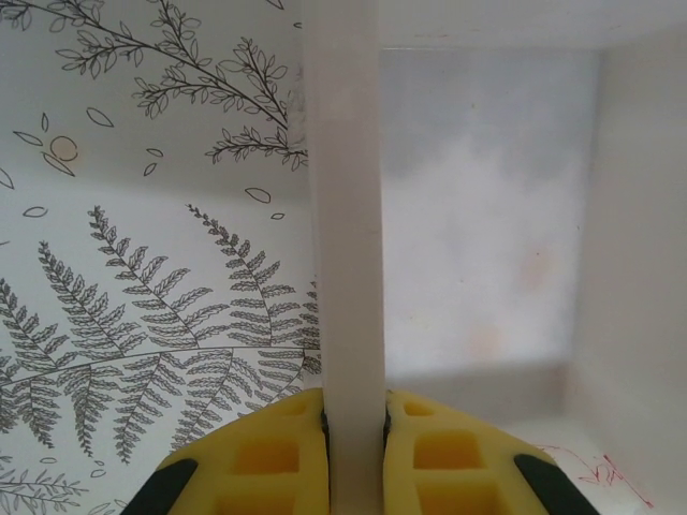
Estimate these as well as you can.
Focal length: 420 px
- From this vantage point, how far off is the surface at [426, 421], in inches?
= 2.9
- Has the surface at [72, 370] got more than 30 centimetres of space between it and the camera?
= no
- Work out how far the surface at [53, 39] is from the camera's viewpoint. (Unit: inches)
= 4.7
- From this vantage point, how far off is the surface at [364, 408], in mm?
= 77
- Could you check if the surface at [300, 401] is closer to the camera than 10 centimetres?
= yes
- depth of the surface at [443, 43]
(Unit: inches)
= 5.3
